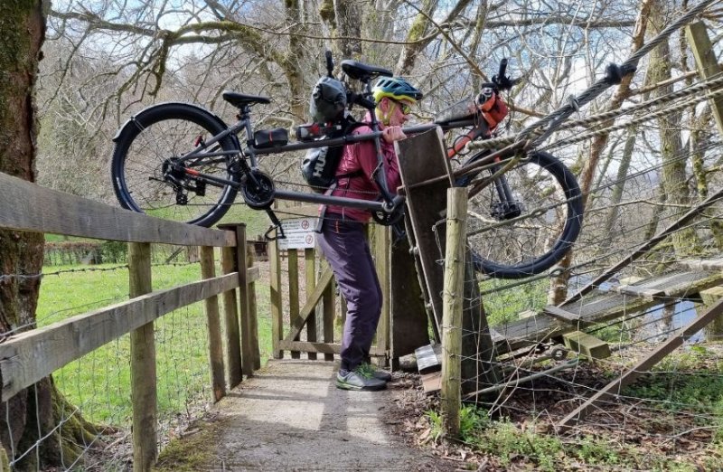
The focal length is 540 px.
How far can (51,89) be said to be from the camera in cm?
901

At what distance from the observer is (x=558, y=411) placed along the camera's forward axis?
3.70 m

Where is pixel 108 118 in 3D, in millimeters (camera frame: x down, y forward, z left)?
(-2243, 10383, 4842)

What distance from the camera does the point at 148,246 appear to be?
282 cm

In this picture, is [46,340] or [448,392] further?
[448,392]

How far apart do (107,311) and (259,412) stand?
1.77 m

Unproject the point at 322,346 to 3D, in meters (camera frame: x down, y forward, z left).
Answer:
(1.15, 5.63, 0.41)

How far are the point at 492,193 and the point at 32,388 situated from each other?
3679 millimetres

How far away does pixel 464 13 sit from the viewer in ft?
29.0

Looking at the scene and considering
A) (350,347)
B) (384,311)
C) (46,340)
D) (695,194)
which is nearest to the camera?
(46,340)

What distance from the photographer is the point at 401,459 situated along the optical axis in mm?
2986

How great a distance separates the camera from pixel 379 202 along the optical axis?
409 cm

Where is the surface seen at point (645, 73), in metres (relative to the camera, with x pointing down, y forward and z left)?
(-2.17, 7.25, -3.80)

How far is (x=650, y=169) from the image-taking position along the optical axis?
3.39 m

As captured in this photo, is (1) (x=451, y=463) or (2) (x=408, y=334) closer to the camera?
(1) (x=451, y=463)

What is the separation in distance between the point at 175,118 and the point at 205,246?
3.16 ft

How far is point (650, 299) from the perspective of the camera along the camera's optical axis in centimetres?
388

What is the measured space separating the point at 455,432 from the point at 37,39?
3406 millimetres

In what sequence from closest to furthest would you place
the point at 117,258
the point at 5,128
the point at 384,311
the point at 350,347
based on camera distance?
the point at 5,128
the point at 350,347
the point at 384,311
the point at 117,258

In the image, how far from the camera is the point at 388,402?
4.01 m

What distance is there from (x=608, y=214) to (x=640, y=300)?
5.09 metres

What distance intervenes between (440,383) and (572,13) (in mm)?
6547

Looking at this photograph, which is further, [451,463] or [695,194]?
[695,194]
